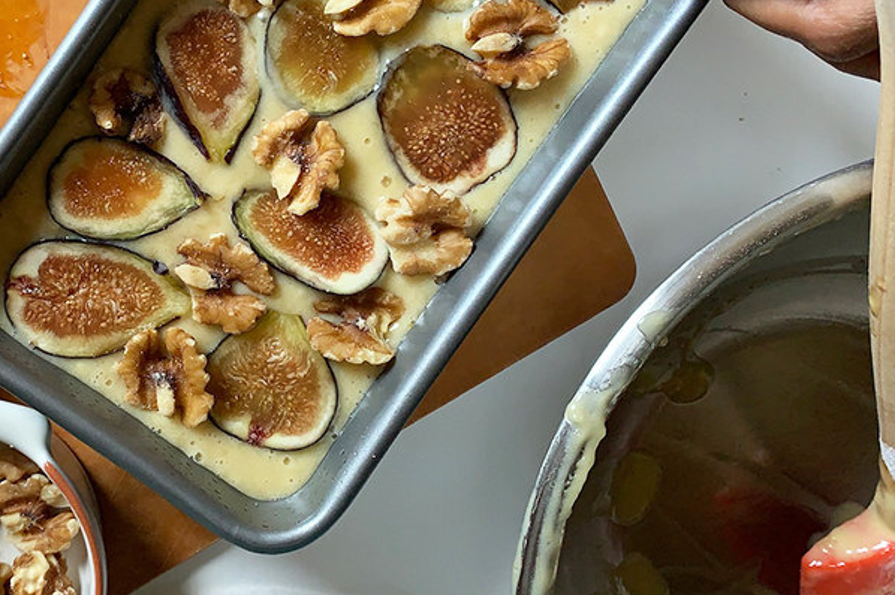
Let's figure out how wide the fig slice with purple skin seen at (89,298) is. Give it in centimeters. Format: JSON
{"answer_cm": 3.3}
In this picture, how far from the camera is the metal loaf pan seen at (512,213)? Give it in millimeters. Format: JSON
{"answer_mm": 506}
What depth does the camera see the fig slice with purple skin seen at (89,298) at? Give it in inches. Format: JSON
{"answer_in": 20.3}
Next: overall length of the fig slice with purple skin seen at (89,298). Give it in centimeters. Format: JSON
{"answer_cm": 5.3}
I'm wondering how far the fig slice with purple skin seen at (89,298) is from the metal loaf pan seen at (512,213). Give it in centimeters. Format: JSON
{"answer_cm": 12.3}
